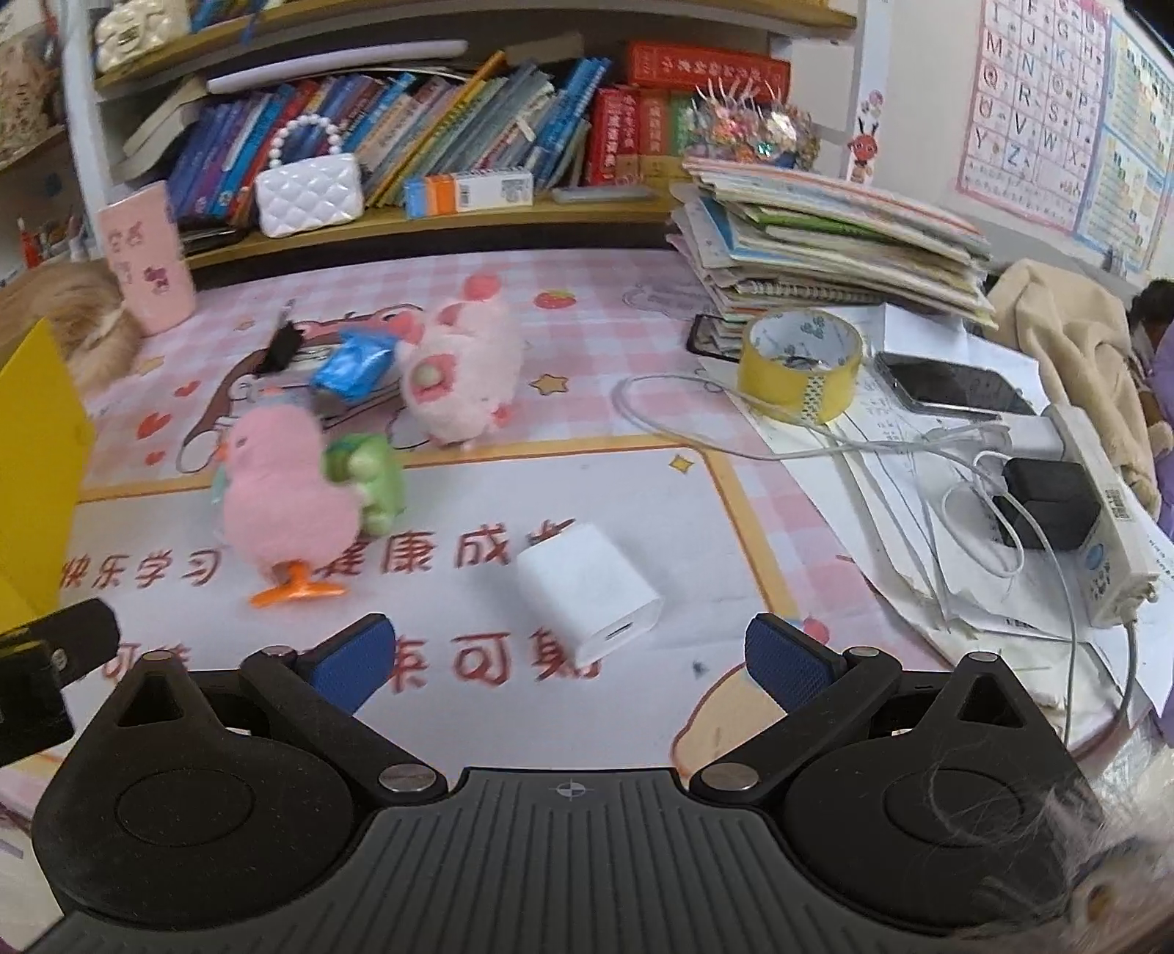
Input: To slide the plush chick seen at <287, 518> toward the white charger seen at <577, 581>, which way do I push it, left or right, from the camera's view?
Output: right
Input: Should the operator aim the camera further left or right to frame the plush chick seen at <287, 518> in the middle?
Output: left
